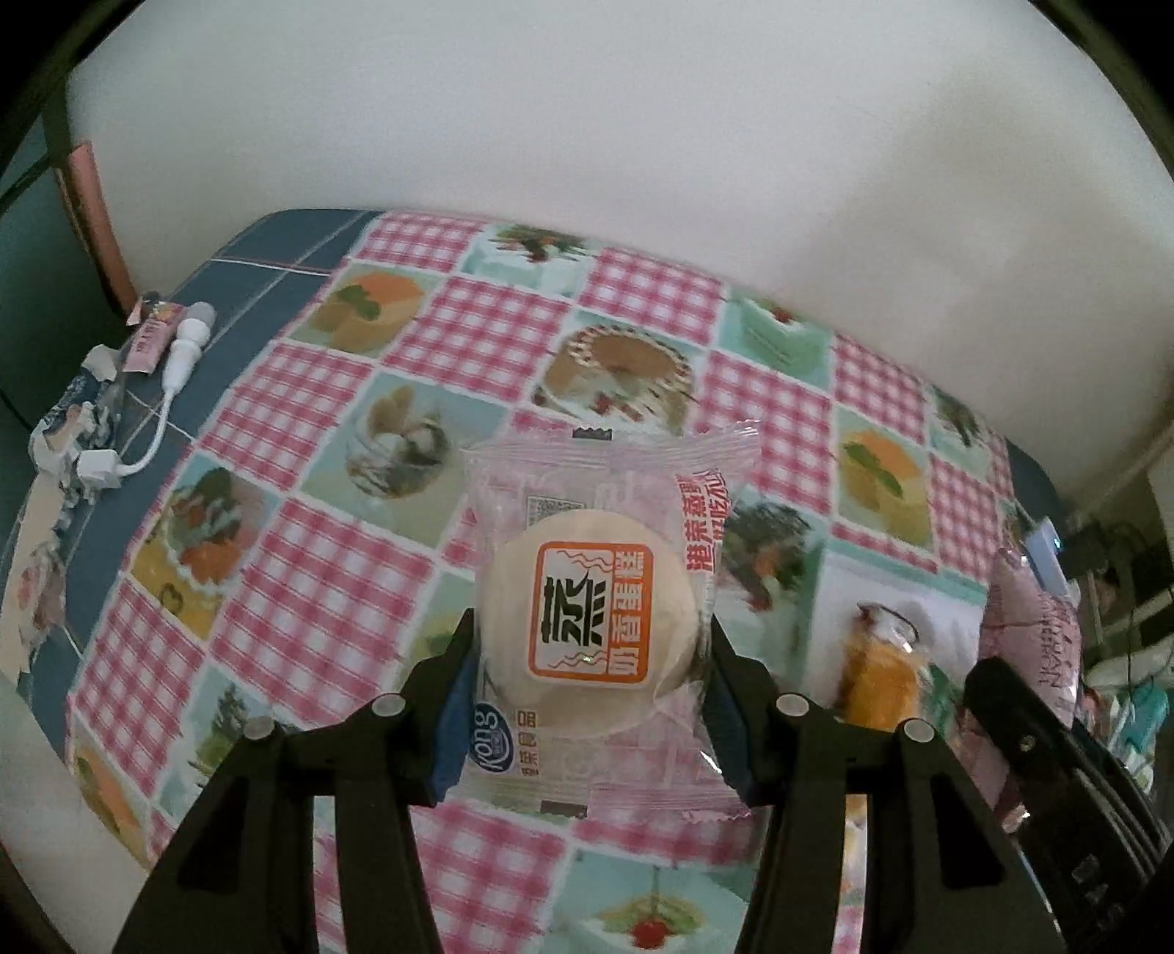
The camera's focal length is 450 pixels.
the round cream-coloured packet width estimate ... 2 in
